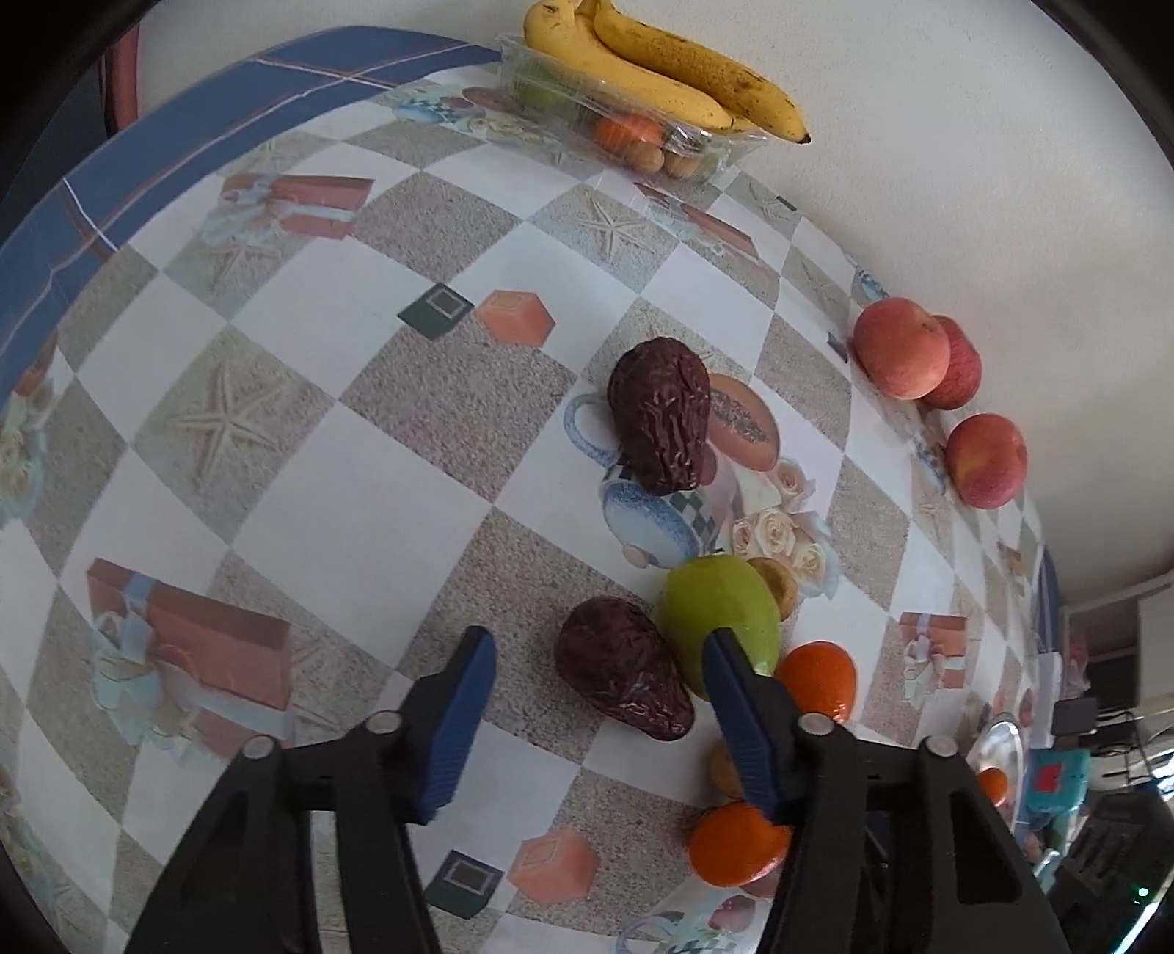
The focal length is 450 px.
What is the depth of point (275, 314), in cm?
12.7
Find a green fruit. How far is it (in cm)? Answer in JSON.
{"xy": [715, 591], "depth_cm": 12.8}
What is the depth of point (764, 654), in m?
0.129
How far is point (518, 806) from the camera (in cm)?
11.9
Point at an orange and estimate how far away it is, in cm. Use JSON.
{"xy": [735, 846], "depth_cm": 11.3}
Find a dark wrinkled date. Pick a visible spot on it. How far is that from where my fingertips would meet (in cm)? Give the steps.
Where the fingertips would meet: at (593, 633), depth: about 13.1 cm
Dark wrinkled date: at (658, 389), depth: about 14.5 cm
Forward = object depth - fingertip depth = 14.5 - 13.1 = 1.4 cm
Right of the fingertips: about 2.1 cm
Down from the fingertips: about -7.7 cm
Total distance = sqrt(forward^2 + right^2 + down^2) = sqrt(1.4^2 + 2.1^2 + (-7.7)^2) = 8.1 cm
